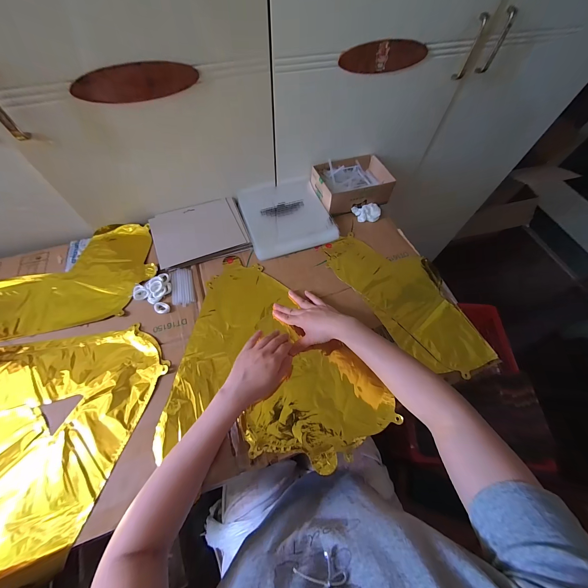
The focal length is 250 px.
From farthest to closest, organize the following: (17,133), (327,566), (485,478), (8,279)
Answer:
(8,279) → (17,133) → (485,478) → (327,566)

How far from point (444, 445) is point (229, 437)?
31.6cm

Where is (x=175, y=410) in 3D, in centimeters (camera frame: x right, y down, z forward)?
(-20.0, 19.6, 41.8)

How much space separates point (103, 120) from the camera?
0.49 metres

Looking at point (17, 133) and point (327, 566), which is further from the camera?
point (17, 133)

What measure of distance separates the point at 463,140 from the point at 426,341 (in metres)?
1.05

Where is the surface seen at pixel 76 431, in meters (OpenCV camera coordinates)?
(-0.346, 0.219, 0.394)

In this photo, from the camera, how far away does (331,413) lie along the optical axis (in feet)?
1.42

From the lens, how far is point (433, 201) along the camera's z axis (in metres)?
1.25

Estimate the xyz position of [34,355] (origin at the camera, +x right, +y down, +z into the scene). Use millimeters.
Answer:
(-470, 112, 450)

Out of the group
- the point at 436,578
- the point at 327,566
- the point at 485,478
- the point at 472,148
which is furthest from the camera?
the point at 472,148

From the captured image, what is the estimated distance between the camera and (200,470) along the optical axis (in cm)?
33.0

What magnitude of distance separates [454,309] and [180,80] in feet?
2.23

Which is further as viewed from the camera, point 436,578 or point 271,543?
point 271,543

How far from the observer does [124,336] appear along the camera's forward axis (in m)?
0.47

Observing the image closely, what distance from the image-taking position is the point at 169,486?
0.30m

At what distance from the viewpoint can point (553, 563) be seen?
191 mm

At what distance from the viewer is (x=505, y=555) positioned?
21.2 cm

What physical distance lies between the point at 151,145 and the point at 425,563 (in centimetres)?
81.6

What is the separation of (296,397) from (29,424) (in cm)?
43.1

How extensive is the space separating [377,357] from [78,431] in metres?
0.49

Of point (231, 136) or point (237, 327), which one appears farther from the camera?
point (231, 136)

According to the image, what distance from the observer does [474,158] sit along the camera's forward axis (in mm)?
1058
